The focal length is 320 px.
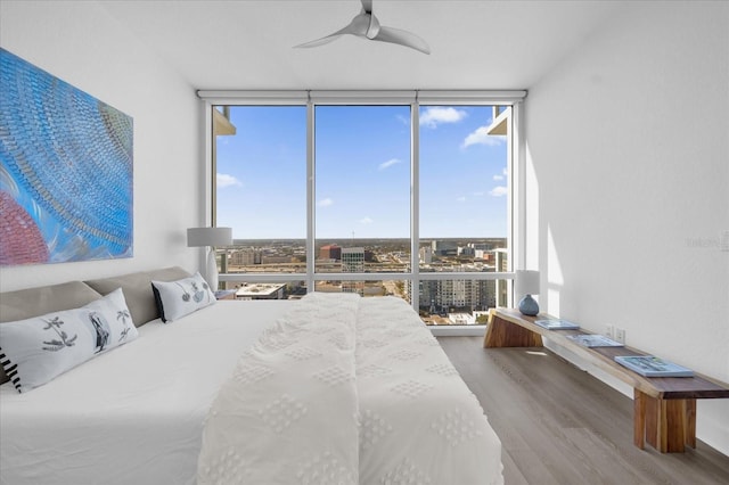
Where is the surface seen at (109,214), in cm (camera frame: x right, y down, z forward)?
(-185, -20, 236)

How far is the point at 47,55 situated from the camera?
1928 mm

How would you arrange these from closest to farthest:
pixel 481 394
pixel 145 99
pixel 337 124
1. pixel 481 394
2. pixel 145 99
3. pixel 337 124

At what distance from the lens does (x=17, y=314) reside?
1475 mm

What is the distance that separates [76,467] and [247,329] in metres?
1.02

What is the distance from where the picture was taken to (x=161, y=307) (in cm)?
230

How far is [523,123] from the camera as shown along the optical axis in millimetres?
3893

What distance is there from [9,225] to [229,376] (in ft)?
4.85

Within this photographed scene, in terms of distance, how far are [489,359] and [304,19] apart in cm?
339

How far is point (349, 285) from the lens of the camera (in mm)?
3988

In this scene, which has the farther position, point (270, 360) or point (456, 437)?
point (270, 360)

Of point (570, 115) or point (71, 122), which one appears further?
point (570, 115)

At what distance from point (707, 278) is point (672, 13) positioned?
5.46 ft

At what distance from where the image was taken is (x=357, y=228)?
3984mm

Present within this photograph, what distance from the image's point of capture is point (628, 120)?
2.38 metres

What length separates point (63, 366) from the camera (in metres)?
1.35

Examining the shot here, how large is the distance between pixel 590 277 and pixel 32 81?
4084 mm

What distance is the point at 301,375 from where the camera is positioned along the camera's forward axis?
45.5 inches

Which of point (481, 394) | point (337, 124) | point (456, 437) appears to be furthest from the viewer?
point (337, 124)

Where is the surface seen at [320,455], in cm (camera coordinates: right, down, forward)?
(-13, 63, 96)

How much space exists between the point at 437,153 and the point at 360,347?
3040 mm

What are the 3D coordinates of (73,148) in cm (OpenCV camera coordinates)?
(-184, -59, 205)

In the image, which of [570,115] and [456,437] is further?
[570,115]
